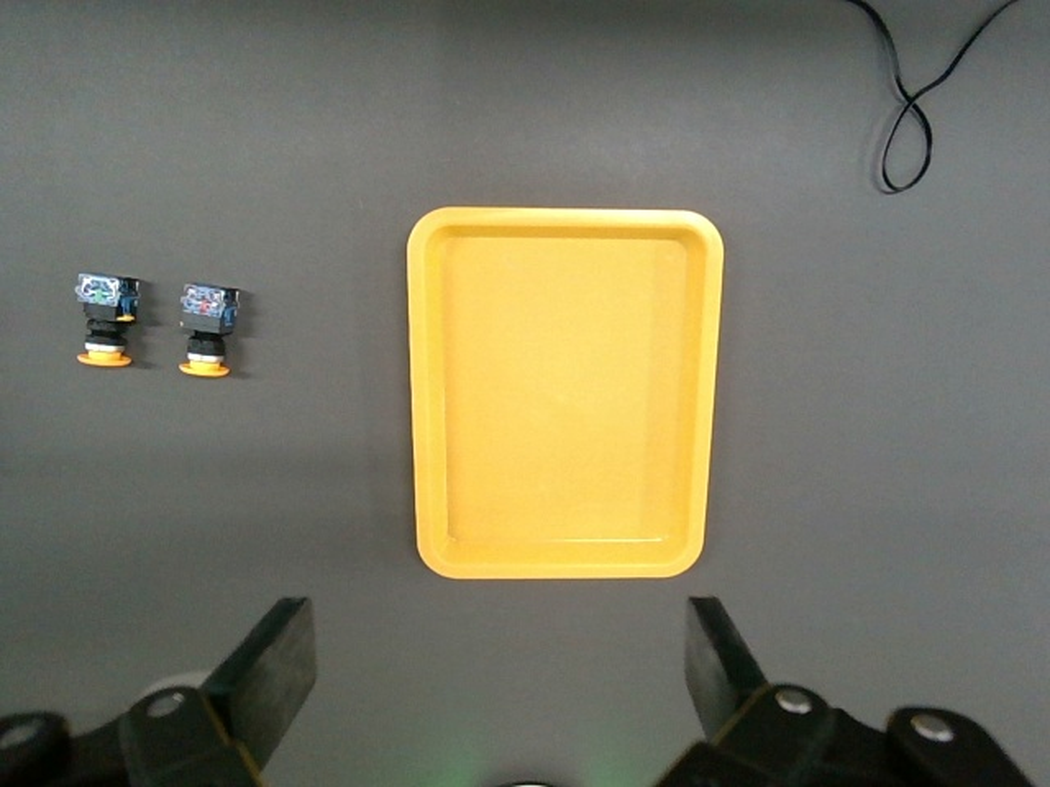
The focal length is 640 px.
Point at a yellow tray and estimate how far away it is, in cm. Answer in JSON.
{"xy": [563, 394], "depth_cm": 58.1}
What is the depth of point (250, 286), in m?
0.562
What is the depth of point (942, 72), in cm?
53.0
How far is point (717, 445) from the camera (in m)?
0.597
